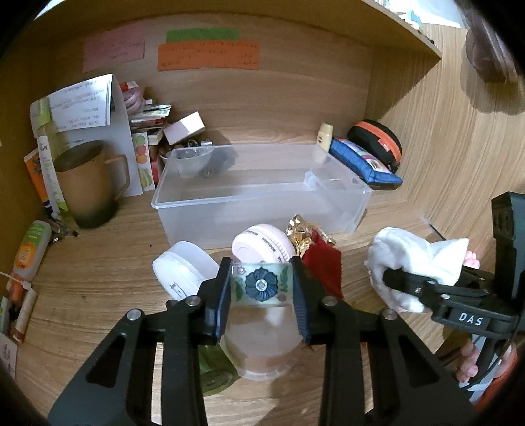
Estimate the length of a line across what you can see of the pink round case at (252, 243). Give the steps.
Actual size ≈ 5.4 cm
Edge pixels: (232, 243), (291, 243)
Size in the image = 291 - 232 = 59 px
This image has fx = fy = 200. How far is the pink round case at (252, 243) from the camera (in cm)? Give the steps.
Distance from the camera = focal length × actual size / size in the image = 200 × 5.4 / 59 = 18.3 cm
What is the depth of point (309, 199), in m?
0.204
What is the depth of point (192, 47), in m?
0.280
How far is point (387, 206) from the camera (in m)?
0.358
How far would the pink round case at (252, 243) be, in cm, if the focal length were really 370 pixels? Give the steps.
Distance from the camera = focal length × actual size / size in the image = 370 × 5.4 / 59 = 33.9 cm
